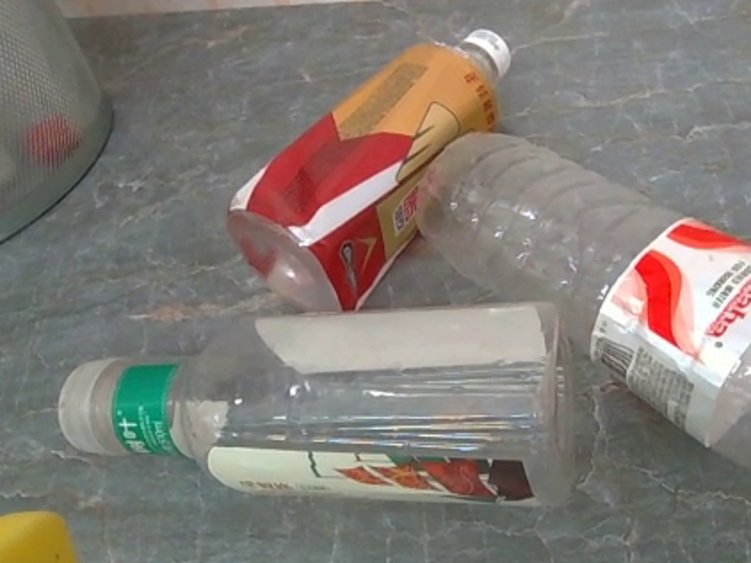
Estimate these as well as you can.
Which side, right or left, should the arm veer to avoid clipping the red-white bottle at <694, 325>?

Left

From the camera's view, if a tape measure were pulled out from the red-white bottle at <694, 325> to reach the gripper, which way would it extend, left or right?

Left

